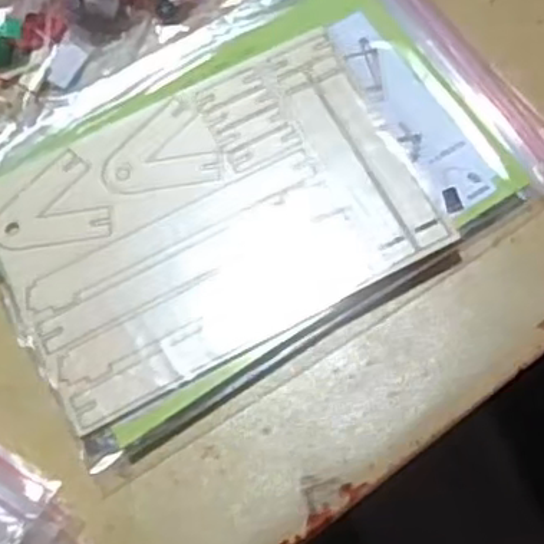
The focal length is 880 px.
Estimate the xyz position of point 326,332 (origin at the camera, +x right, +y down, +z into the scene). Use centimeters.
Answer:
(2.3, 2.6, 37.4)

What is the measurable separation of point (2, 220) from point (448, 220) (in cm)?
19.8

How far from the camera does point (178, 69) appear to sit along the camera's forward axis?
1.420 ft

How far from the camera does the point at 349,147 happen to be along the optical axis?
0.40m

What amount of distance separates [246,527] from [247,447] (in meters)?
0.03

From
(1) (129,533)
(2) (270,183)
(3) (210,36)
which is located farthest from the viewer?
(3) (210,36)

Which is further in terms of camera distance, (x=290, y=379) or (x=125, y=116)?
(x=125, y=116)

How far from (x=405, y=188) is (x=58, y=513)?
198 mm

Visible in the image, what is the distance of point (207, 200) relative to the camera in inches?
15.70

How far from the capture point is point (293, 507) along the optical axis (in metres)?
0.36

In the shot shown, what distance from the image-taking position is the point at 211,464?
366 millimetres

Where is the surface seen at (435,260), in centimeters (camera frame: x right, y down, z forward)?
(7.1, -0.5, 38.1)

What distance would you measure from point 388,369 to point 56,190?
6.68 inches

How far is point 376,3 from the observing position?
1.428 ft

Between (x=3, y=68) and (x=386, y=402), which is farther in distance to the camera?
(x=3, y=68)

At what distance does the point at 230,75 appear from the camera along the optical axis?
42.1 centimetres

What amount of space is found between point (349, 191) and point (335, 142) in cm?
2.5

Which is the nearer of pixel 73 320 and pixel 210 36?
pixel 73 320

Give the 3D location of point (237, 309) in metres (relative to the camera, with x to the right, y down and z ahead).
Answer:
(-0.014, 0.016, 0.379)

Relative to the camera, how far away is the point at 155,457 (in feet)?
1.21

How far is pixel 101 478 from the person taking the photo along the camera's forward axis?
36.8 centimetres

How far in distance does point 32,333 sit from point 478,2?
26.7 cm

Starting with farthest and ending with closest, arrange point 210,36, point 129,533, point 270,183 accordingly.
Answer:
point 210,36, point 270,183, point 129,533
